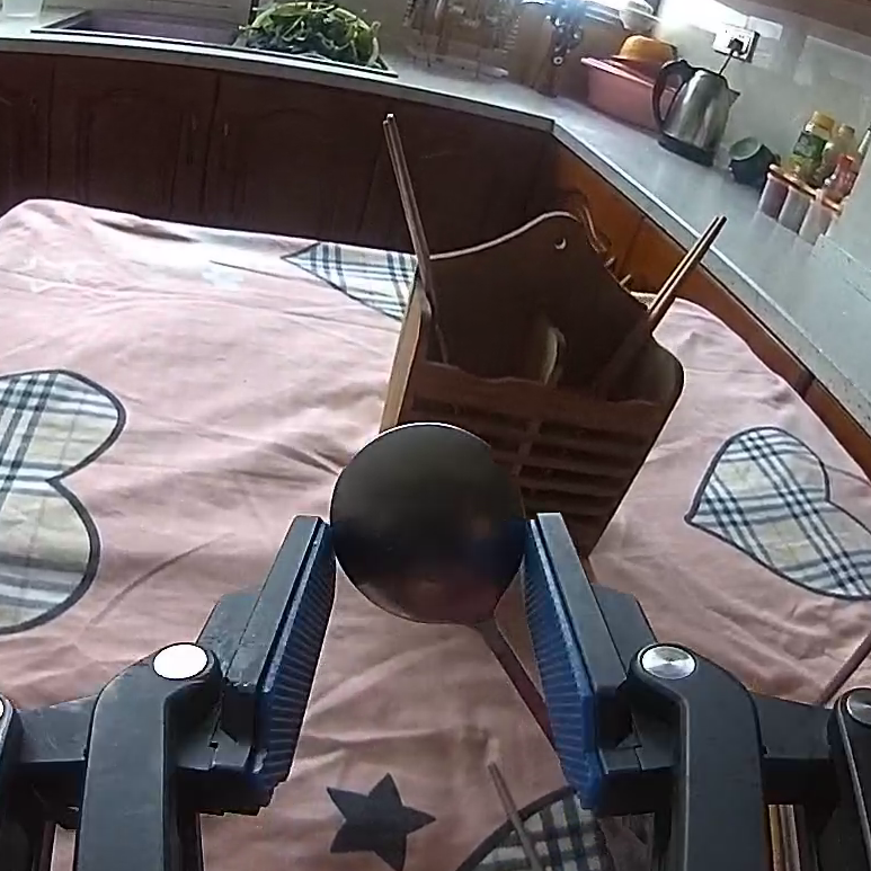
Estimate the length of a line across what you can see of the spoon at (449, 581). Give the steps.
Real size ~ 2.8 cm
Endpoints: (360, 592), (516, 574)
Size in the image = sqrt((516 - 360)**2 + (592 - 574)**2) = 157 px
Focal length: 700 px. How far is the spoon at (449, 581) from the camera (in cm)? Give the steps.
Depth = focal length * real size / size in the image = 700 * 2.8 / 157 = 12.5 cm
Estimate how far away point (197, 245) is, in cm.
64.1
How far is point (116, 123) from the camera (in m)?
1.290
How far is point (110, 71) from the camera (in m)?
1.227
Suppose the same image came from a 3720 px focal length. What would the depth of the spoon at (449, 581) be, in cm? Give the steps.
Depth = focal length * real size / size in the image = 3720 * 2.8 / 157 = 66.3 cm
